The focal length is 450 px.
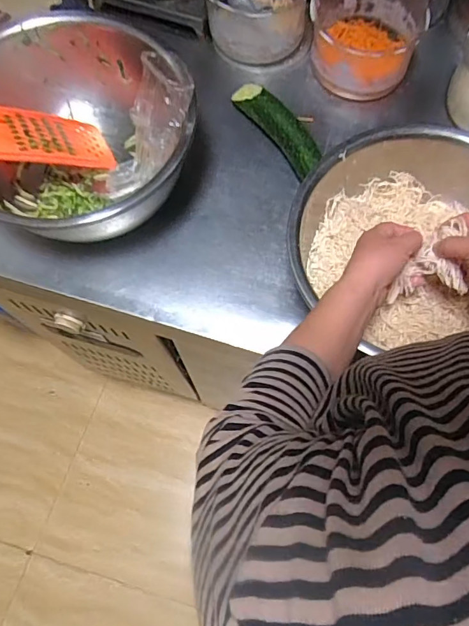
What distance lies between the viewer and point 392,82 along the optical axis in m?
0.746

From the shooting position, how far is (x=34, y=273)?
0.671 metres

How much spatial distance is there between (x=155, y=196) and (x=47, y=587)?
45.08 inches

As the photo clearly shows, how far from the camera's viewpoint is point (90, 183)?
0.733m

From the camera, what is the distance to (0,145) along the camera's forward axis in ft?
2.105

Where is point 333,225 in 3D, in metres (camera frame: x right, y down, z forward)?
(0.139, -0.119, 0.632)

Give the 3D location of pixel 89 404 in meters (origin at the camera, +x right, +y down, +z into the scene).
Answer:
(-0.440, 0.285, 1.391)

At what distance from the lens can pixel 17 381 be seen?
142.3cm

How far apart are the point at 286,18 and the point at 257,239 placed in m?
0.358

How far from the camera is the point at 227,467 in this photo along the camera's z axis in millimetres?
264

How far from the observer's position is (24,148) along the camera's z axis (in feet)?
2.161

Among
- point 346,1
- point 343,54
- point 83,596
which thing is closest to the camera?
point 343,54

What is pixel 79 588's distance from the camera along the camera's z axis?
1.182 metres

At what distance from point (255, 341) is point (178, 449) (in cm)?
81.1

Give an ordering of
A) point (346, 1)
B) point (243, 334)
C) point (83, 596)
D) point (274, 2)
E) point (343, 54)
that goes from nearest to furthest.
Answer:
point (243, 334) → point (343, 54) → point (346, 1) → point (274, 2) → point (83, 596)

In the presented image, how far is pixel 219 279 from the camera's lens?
25.92 inches

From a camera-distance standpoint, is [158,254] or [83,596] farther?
[83,596]

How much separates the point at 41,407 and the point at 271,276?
3.385 feet

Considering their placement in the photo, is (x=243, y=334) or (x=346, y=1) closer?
(x=243, y=334)

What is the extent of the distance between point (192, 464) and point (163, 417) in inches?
6.54

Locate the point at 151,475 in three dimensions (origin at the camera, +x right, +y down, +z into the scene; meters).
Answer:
(-0.241, 0.479, 1.290)

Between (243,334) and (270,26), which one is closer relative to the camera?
(243,334)

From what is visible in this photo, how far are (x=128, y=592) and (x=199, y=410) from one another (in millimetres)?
534
